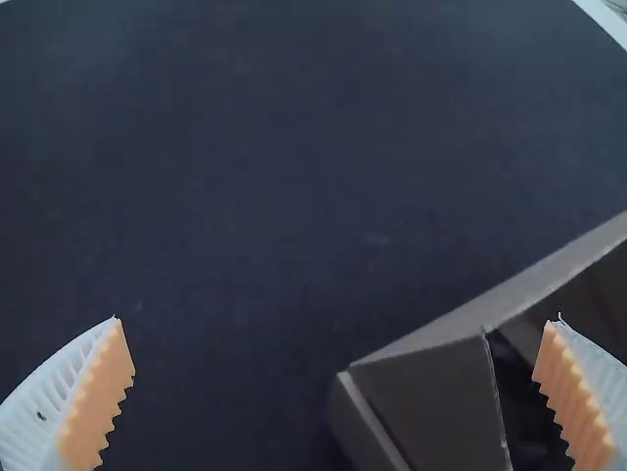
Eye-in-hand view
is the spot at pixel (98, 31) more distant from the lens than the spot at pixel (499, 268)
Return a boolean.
true

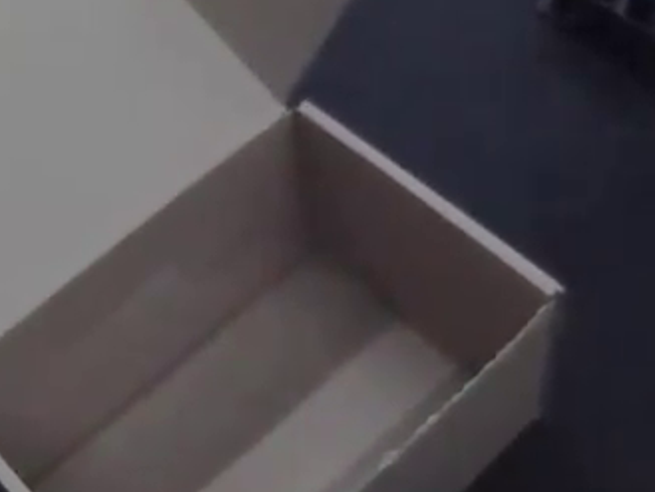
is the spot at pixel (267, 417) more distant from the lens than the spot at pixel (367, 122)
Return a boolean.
false

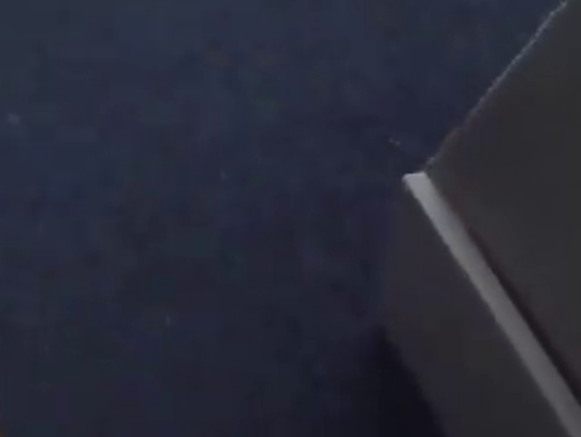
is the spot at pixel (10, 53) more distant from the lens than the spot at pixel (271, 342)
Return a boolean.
true

